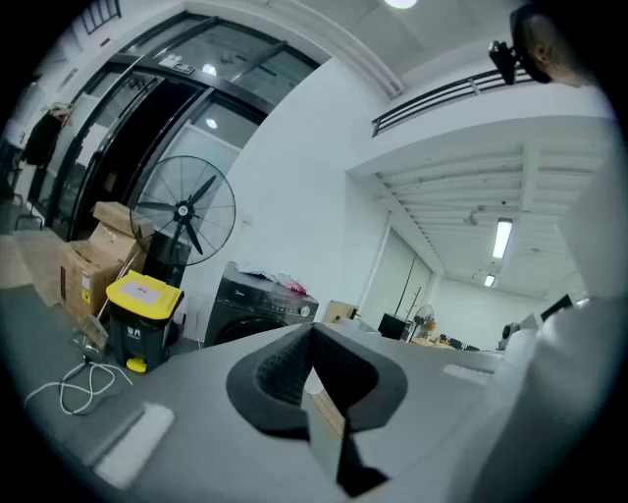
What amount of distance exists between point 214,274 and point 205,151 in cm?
136.2

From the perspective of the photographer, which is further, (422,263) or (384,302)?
(422,263)

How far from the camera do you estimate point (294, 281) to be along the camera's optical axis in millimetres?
984

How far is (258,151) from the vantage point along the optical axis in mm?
1259

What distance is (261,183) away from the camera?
4.357ft

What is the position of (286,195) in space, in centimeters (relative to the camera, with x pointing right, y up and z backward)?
(-28.8, 58.3, -146.6)

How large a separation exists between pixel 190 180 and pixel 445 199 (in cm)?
299.2

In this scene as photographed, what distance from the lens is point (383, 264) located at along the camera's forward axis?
8.769 feet

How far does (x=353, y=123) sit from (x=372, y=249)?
78.07 inches

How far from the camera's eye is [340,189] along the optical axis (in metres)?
1.796

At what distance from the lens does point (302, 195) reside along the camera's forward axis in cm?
155.8

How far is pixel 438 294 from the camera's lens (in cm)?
437.7

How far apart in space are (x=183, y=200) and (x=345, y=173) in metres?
1.807

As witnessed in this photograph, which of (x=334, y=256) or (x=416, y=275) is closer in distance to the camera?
(x=334, y=256)

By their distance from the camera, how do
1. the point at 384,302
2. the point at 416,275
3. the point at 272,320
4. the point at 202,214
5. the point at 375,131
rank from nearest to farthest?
the point at 272,320
the point at 202,214
the point at 375,131
the point at 384,302
the point at 416,275

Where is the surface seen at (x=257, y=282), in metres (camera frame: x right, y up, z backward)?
(-0.318, -0.176, -0.797)

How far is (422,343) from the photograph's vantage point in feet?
10.001

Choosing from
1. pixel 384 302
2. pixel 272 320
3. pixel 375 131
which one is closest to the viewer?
pixel 272 320

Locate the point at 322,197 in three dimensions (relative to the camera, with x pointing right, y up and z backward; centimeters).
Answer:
(9.9, 62.7, -168.1)

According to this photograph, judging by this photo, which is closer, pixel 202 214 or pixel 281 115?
pixel 202 214

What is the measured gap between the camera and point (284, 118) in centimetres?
131.2

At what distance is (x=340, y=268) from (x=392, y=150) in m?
1.502

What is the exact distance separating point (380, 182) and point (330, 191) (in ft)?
3.158
